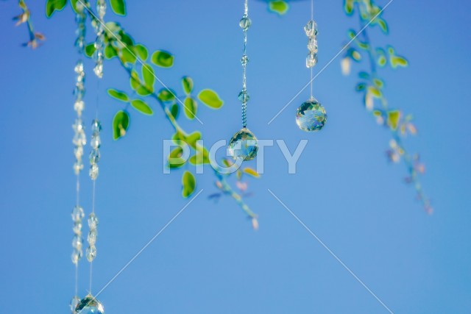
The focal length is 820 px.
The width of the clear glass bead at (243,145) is 25 millimetres.
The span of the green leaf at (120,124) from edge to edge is 17 millimetres.
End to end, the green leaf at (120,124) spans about 32 millimetres.
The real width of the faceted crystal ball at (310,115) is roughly 30 millimetres.
